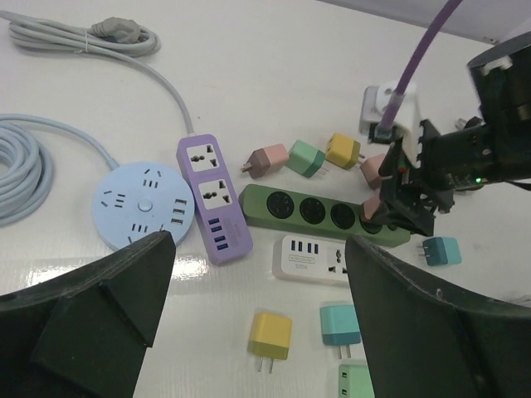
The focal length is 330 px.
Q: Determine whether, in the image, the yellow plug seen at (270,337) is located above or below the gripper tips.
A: The yellow plug seen at (270,337) appears below the gripper tips in the image.
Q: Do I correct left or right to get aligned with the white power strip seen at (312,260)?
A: Right!
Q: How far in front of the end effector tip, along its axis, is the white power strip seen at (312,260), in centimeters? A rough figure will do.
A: The white power strip seen at (312,260): 11 centimeters.
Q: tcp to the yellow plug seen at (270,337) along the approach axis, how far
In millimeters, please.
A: Estimated 26 millimeters.
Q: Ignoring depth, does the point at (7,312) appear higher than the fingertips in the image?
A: No.
